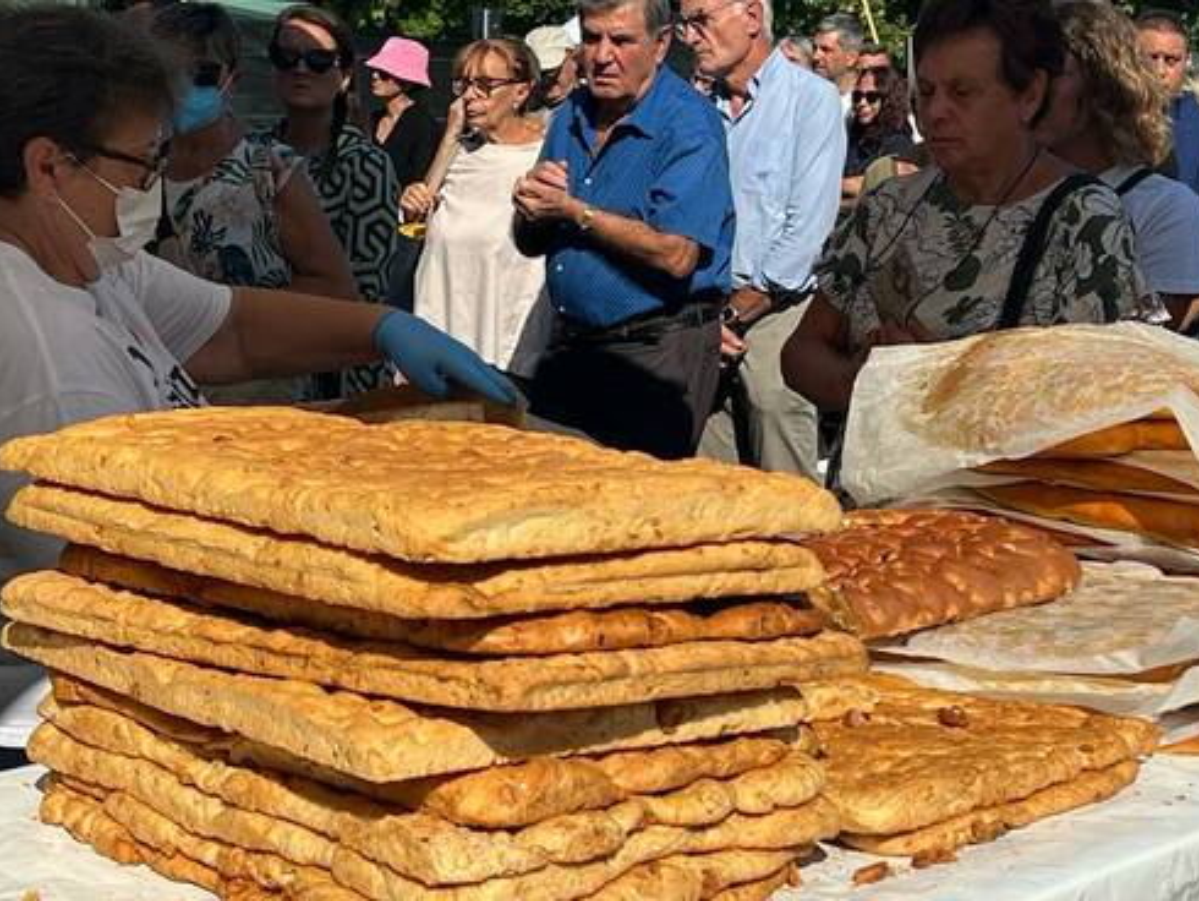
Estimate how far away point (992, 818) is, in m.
2.074
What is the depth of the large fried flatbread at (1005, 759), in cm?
217.8
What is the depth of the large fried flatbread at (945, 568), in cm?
257.4
